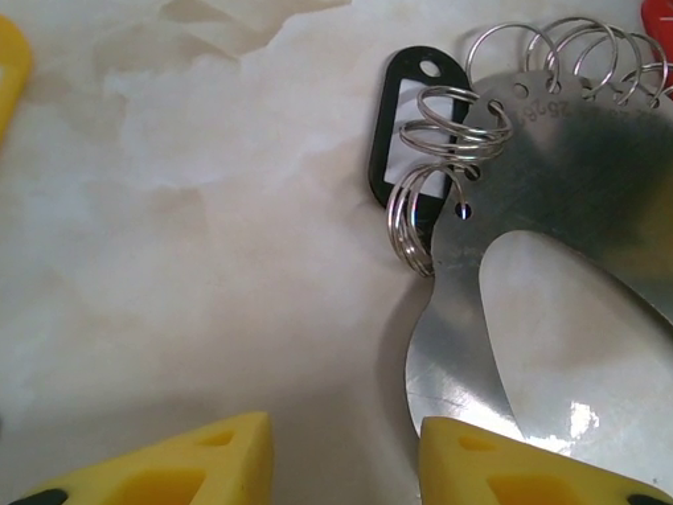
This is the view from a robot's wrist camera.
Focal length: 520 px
Question: Okay, the spot at pixel (261, 417) versus the spot at pixel (303, 61): which one's closer to the camera?
Answer: spot at pixel (261, 417)

Question: From this vantage point, how far off is the spot at pixel (360, 193), in centimeters? Round it. Digits only.
Answer: 12

Question: what is distance between the spot at pixel (360, 193) and the spot at pixel (303, 61)
Use centimeters. Round it. Digits only.
Answer: 4

Question: The spot at pixel (134, 360) or the spot at pixel (525, 167), which one's closer?
Answer: spot at pixel (134, 360)

